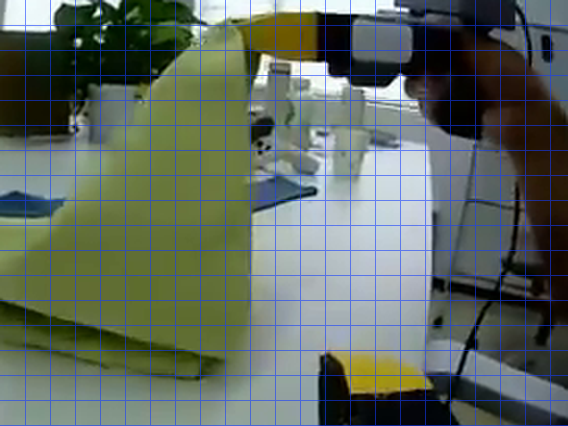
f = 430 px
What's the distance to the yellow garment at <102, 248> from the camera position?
~17.9 centimetres
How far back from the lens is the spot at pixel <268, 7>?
~236.1 centimetres
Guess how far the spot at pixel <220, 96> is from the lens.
~19.9 centimetres
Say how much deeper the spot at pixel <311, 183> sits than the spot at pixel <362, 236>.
~25.1 centimetres
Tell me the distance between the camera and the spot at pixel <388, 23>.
~20.2 centimetres
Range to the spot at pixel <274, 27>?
~20.5 centimetres
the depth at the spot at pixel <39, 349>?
~18.0 centimetres
